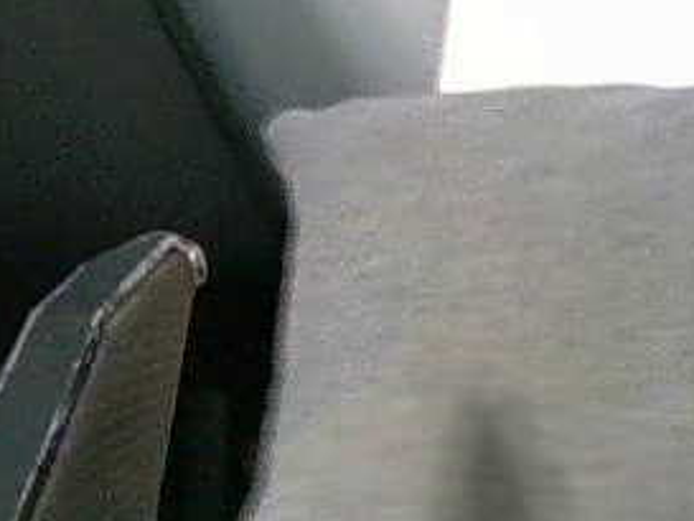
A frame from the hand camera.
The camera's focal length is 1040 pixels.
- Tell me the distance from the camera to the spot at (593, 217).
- 205 mm
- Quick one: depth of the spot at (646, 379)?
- 185 mm
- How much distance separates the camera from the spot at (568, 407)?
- 191 mm
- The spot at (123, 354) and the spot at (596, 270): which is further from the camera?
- The spot at (596, 270)
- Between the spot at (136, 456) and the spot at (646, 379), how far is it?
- 118 mm
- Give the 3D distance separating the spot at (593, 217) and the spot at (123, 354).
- 135 mm
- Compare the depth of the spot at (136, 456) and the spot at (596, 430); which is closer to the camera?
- The spot at (136, 456)
